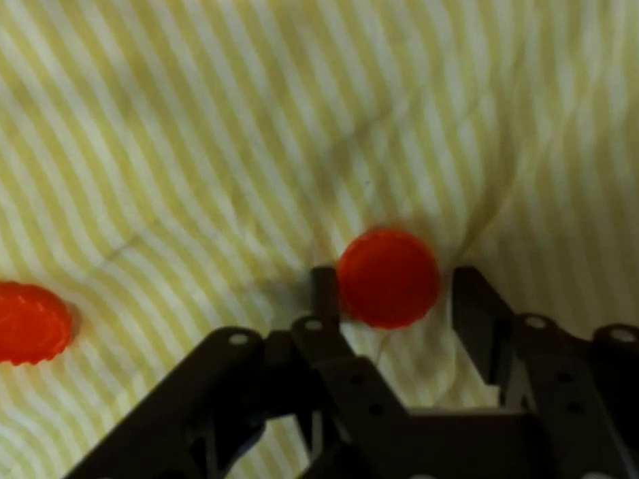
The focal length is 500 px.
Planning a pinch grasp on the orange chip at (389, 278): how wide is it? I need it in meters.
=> about 0.032 meters
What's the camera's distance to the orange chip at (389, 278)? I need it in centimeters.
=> about 15.0 centimeters
